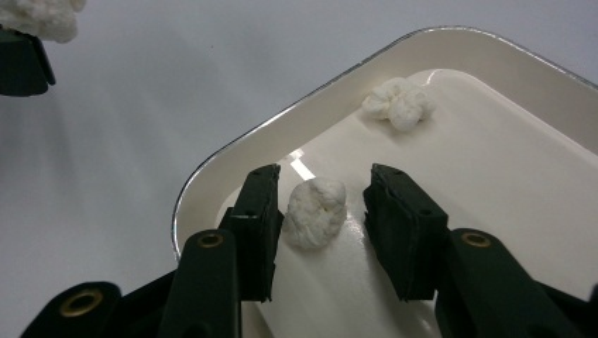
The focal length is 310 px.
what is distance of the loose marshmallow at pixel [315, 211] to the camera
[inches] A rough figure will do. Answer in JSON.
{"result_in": 4}

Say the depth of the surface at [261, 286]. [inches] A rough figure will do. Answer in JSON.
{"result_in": 3}

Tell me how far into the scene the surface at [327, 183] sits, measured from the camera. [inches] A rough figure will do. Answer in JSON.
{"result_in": 4}

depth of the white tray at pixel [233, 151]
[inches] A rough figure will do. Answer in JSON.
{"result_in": 5}

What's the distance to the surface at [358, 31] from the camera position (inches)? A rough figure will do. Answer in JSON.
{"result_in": 7}

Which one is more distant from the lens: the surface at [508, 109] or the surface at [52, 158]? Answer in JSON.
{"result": "surface at [52, 158]"}

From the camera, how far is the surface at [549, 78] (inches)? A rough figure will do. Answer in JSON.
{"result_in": 5}

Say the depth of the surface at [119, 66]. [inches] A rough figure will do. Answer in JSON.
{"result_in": 7}

